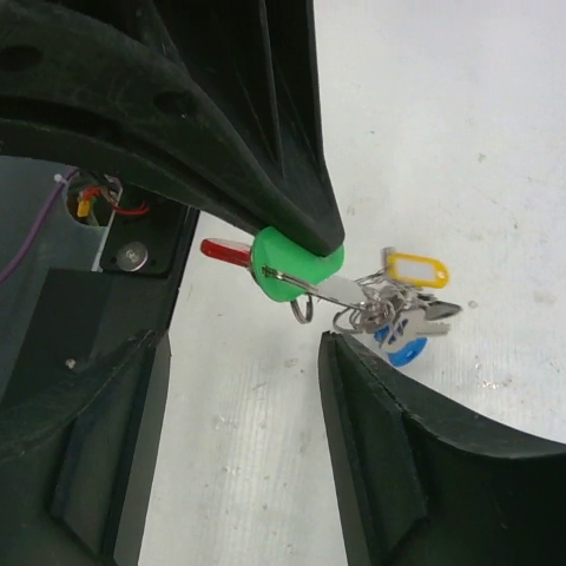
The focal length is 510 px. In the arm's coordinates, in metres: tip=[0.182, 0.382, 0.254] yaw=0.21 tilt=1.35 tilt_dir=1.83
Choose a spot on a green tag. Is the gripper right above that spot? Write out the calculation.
Green tag: pixel (293, 267)
Where the gripper would land: (320, 462)
Gap right in the image ~ 0.016 m (measured in the arm's xy plane; from this camera angle, the point appears left of the landing spot)
Gap up in the image ~ 0.019 m
Image right, in the arm's axes = (cos(yaw), sin(yaw)) = (cos(0.21), sin(0.21)) = (0.978, 0.208)
Image up, in the arm's axes = (-sin(yaw), cos(yaw)) = (-0.208, 0.978)
Move = gap right * image right + gap up * image up = 0.016 * (0.978, 0.208) + 0.019 * (-0.208, 0.978) = (0.012, 0.022) m
Target = tip + move = (0.182, 0.382) + (0.012, 0.022) = (0.194, 0.404) m
Distance to move = sqrt(0.012**2 + 0.022**2) = 0.025 m
Lined up (within 0.02 m)? 0.025 >= 0.02, so no
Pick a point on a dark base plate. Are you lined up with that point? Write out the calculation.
Dark base plate: pixel (51, 318)
Where the gripper would land: (320, 462)
Gap right in the image ~ -0.236 m
Gap up in the image ~ 0.130 m
Image right, in the arm's axes = (cos(yaw), sin(yaw)) = (cos(0.21), sin(0.21)) = (0.978, 0.208)
Image up, in the arm's axes = (-sin(yaw), cos(yaw)) = (-0.208, 0.978)
Move = gap right * image right + gap up * image up = -0.236 * (0.978, 0.208) + 0.130 * (-0.208, 0.978) = (-0.258, 0.078) m
Target = tip + move = (0.182, 0.382) + (-0.258, 0.078) = (-0.076, 0.460) m
Distance to move = sqrt((-0.258)**2 + 0.078**2) = 0.270 m
Lined up (within 0.02 m)? 0.270 >= 0.02, so no
